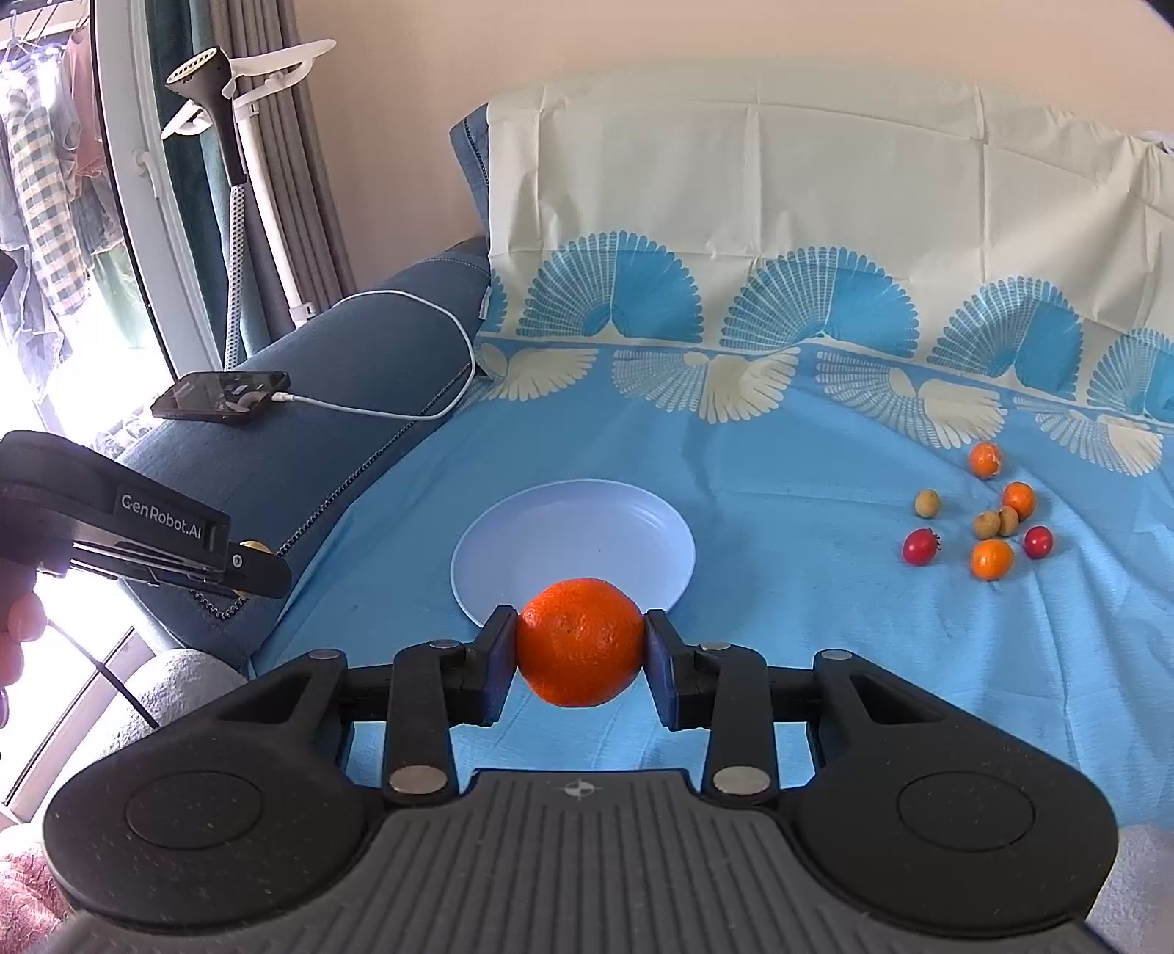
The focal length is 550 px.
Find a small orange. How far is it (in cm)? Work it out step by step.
Position in the image: (580, 634)
Endpoints: (580, 579), (580, 707)
Apparent size = 707 - 579 = 128 px
Real size ≈ 3.0 cm
Depth = focal length · real size / apparent size = 550 · 3.0 / 128 = 12.9 cm
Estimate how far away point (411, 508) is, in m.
0.534
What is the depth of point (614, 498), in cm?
49.0
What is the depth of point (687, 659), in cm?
9.8
